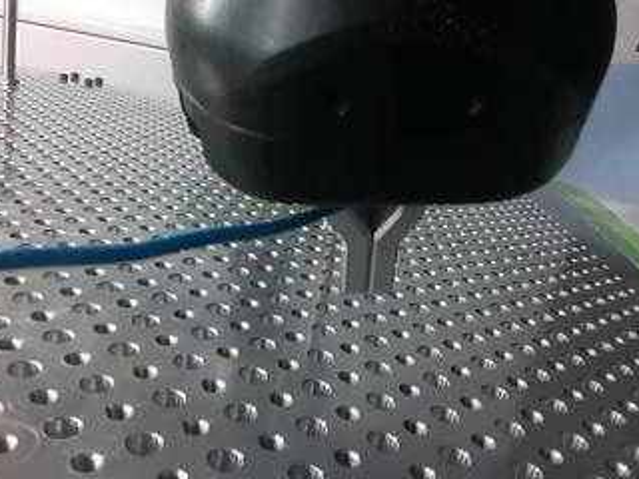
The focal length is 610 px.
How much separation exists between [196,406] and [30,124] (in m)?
0.361

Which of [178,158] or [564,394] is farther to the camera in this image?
[178,158]

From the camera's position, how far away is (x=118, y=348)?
0.611 feet

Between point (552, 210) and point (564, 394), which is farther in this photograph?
point (552, 210)

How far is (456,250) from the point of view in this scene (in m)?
0.356

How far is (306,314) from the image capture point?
9.25 inches

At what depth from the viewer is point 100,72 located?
1.187m

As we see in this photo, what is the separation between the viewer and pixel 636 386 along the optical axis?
0.229 metres

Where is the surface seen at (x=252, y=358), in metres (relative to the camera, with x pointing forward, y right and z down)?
(0.194, -0.022, 0.038)

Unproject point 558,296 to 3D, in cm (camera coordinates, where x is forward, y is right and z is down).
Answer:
(31.2, 12.3, 2.9)

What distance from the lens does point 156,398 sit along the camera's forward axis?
0.166m

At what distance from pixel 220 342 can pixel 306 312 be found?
0.045 metres

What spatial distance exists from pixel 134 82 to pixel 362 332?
108.1cm

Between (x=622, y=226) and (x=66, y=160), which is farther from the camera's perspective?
(x=622, y=226)

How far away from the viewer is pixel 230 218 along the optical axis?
0.332m

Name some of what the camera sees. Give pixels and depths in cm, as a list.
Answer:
- thin upright metal post [12, 40]: 59.0 cm

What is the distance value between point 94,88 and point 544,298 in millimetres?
570

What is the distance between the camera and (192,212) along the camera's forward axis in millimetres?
326
